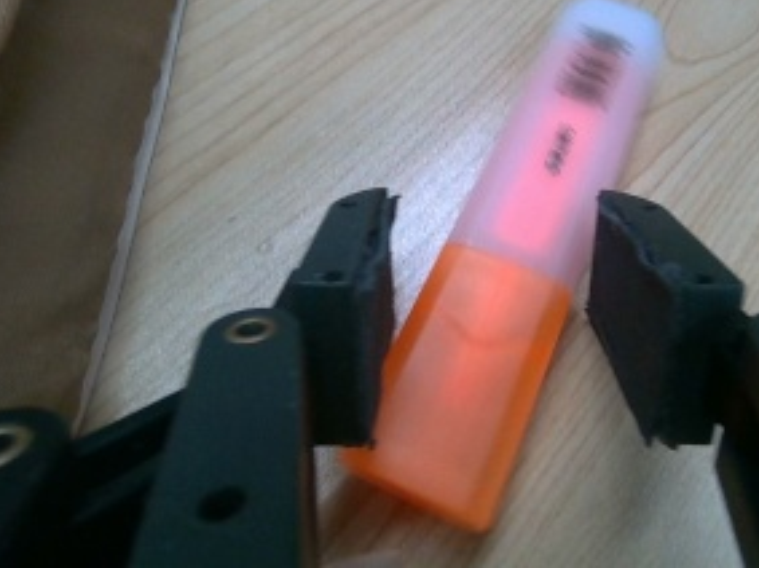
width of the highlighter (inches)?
Best guess: 0.9 inches.
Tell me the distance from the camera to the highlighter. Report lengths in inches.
Around 3.9 inches.
